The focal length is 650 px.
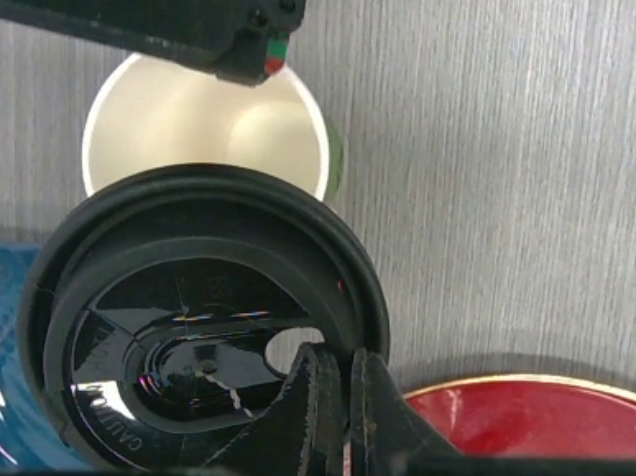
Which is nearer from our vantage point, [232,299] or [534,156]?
[232,299]

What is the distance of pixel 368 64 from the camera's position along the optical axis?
0.32m

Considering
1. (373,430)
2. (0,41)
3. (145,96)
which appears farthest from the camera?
(0,41)

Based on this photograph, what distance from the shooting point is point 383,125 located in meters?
0.32

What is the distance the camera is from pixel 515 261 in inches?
12.32

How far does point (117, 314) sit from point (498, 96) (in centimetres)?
22.5

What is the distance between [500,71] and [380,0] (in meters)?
0.07

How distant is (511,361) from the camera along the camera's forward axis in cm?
31.8

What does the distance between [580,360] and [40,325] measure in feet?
0.84

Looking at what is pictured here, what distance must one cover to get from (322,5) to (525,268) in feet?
0.53

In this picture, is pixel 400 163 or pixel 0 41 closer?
pixel 400 163

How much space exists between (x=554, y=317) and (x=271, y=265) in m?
0.22

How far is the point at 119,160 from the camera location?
0.24 metres

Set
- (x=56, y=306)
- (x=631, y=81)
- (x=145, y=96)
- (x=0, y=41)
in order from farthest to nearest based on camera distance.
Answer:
(x=0, y=41), (x=631, y=81), (x=145, y=96), (x=56, y=306)

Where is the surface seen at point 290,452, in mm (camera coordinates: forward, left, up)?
(83, 4, -28)

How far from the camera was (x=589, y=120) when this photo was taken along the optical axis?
299mm

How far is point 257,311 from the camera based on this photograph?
0.15 metres

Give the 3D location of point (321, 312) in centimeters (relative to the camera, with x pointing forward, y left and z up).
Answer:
(14.3, -0.1, -1.7)

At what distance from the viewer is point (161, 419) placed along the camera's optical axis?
15.1 cm

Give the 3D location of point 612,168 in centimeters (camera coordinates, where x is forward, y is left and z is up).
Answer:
(29.9, -13.9, 3.3)

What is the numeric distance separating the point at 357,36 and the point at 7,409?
0.27 m

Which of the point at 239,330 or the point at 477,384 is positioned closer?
the point at 239,330

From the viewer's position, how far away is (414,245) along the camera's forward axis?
1.059ft
